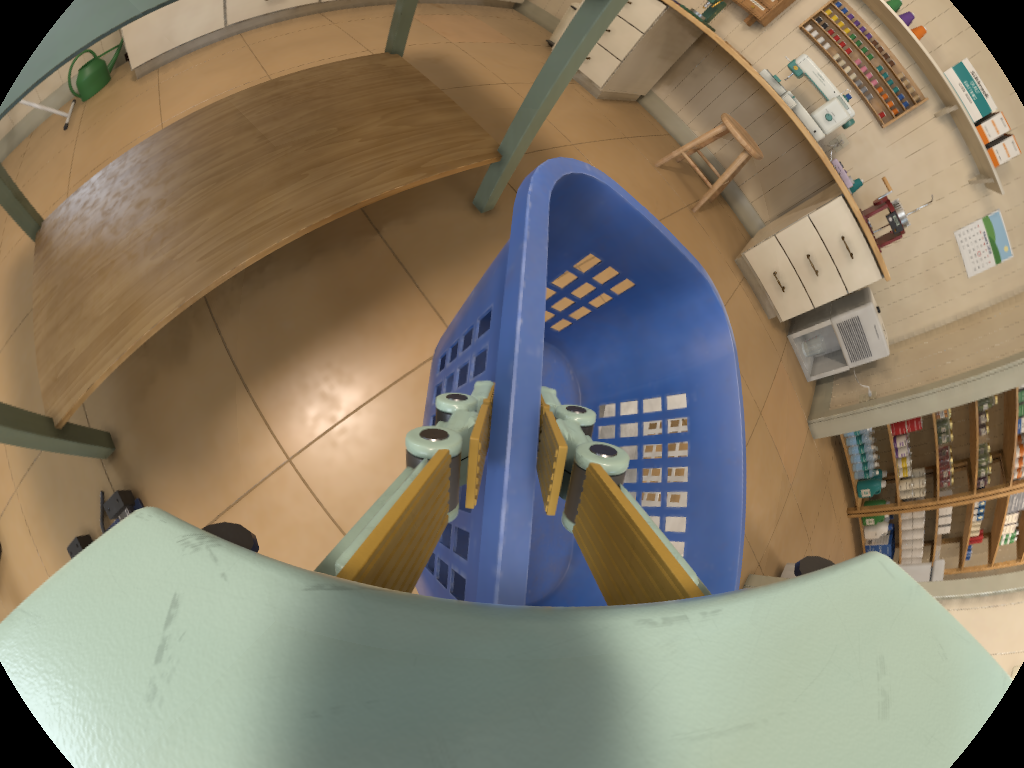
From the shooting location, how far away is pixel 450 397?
17.0cm

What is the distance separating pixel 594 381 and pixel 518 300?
39.9 cm

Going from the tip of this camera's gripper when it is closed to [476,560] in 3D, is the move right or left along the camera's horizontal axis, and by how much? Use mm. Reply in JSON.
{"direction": "left", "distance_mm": 23}

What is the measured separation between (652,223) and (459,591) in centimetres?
48.4

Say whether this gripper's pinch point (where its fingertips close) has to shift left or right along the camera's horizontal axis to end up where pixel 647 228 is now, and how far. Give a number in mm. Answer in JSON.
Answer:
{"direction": "right", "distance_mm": 143}

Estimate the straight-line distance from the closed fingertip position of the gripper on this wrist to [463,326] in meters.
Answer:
0.161

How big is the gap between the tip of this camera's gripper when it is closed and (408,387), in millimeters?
612

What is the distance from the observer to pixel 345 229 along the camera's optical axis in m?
0.786

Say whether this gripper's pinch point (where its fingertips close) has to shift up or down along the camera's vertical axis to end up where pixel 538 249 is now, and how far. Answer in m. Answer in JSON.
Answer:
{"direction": "up", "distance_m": 0.103}

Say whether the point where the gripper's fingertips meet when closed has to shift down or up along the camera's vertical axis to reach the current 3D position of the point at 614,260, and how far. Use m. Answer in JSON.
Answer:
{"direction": "up", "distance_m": 0.164}

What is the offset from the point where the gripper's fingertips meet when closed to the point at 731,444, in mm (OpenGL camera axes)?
(280, -56, -185)

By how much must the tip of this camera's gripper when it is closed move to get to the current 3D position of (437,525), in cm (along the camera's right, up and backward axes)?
(-2.5, -2.6, 9.1)

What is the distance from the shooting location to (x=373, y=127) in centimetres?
63.9

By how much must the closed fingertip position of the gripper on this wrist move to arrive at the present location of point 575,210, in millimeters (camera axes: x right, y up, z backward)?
(61, 190, -111)

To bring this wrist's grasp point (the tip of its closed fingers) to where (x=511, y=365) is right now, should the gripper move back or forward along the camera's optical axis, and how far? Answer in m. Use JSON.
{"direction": "back", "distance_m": 0.022}

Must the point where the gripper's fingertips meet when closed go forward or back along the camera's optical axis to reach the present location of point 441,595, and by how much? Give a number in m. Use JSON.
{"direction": "forward", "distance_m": 0.049}

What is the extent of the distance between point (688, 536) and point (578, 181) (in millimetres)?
431

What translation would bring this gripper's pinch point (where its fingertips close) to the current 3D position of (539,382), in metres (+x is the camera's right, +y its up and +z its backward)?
(0.014, 0.022, 0.017)

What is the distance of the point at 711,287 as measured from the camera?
40.3 centimetres

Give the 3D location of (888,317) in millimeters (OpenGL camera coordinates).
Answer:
(2301, 406, -1222)
